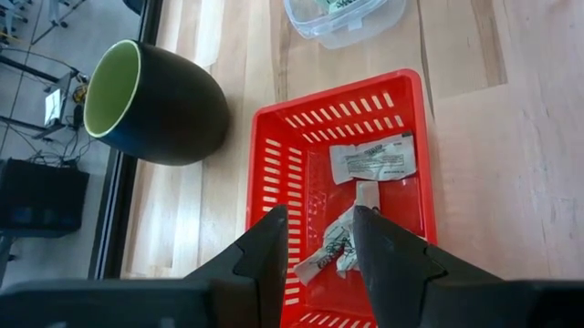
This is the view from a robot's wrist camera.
Measuring the gap starting at the cup and ending at the gripper, which direction would the ruler point, from the camera's view, left or right?
right
If one sentence says the cup is not left of centre and another says the cup is not right of centre, which sentence is wrong, the first or the second?
the first
